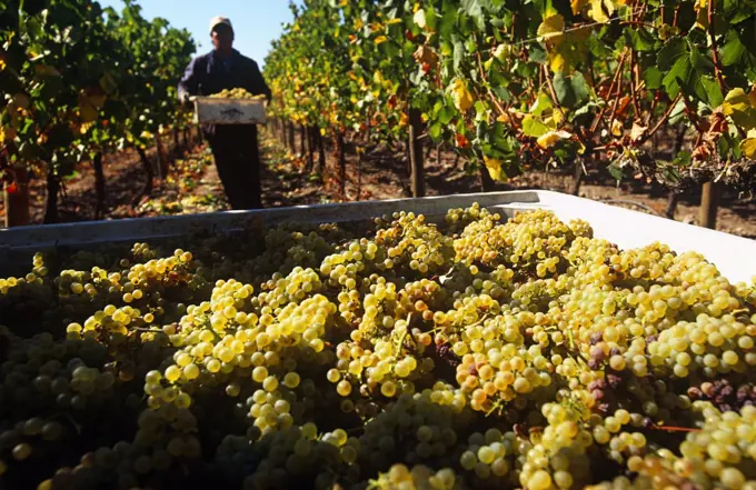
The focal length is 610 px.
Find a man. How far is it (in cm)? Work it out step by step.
Pixel: (228, 137)
Opposite edges: (212, 19), (246, 208)
Span in the image = √((246 - 212)² + (208 - 19)²) = 192 px
Physical span ≈ 156.2 cm
Depth = focal length · physical span / span in the image = 610 · 156.2 / 192 = 496.3 cm
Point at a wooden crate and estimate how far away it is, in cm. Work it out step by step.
Pixel: (229, 111)
Opposite edges: (195, 110), (265, 112)
Span in the image = √((265 - 195)² + (112 - 110)²) = 70 px
Physical span ≈ 49.3 cm
Depth = focal length · physical span / span in the image = 610 · 49.3 / 70 = 429.6 cm
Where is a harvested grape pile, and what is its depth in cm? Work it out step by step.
Pixel: (235, 95)
Opposite edges: (210, 96), (265, 97)
Span in the image = √((265 - 210)² + (97 - 96)²) = 55 px
Physical span ≈ 40.9 cm
Depth = focal length · physical span / span in the image = 610 · 40.9 / 55 = 453.6 cm
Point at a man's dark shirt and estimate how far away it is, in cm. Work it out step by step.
Pixel: (222, 75)
Opposite edges: (183, 75), (261, 76)
Span in the image = √((261 - 183)² + (76 - 75)²) = 78 px
Physical span ≈ 63.2 cm
Depth = focal length · physical span / span in the image = 610 · 63.2 / 78 = 494.3 cm
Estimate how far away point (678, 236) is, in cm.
239.1
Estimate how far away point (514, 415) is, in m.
1.77
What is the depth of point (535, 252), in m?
2.43
